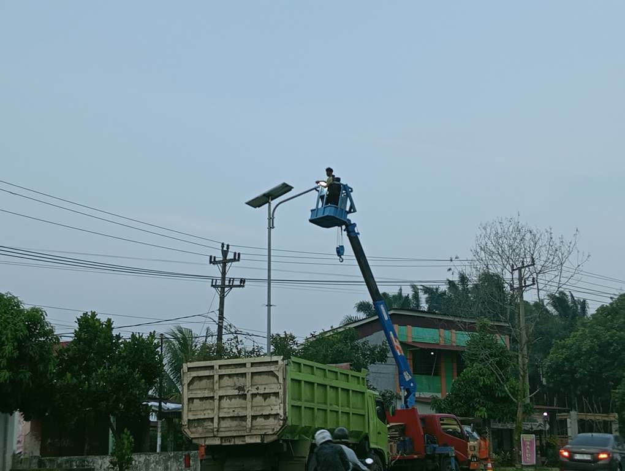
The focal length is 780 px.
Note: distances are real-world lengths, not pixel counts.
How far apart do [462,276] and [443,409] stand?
6684mm

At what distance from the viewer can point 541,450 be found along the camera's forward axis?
1591 inches

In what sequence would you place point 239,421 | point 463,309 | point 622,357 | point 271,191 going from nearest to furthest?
point 239,421 → point 271,191 → point 463,309 → point 622,357

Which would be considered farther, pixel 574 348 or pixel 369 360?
pixel 574 348

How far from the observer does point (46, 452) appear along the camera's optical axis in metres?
28.7

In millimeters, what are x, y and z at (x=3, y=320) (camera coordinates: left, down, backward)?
(8733, 2402, -22047)

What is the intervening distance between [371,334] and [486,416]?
8.96 metres

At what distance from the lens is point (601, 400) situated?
50.3 meters

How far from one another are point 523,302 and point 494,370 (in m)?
3.95

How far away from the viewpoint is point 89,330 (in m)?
25.9

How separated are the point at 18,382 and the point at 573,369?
3691 cm

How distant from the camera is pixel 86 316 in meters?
26.3

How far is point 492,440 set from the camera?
42062mm

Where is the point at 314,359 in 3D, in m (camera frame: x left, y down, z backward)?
(-0.10, 5.94, -37.50)

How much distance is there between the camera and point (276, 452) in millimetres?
15812

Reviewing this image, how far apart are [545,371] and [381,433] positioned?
34411mm

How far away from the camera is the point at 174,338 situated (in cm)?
3594

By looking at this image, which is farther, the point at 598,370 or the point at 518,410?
the point at 598,370

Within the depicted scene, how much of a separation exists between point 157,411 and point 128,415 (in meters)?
4.14

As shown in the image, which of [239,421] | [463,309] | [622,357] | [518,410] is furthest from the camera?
[622,357]

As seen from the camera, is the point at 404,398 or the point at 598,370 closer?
the point at 404,398

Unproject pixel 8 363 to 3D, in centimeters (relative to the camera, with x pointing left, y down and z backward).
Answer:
(860, 361, -2202)

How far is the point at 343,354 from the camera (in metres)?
38.0
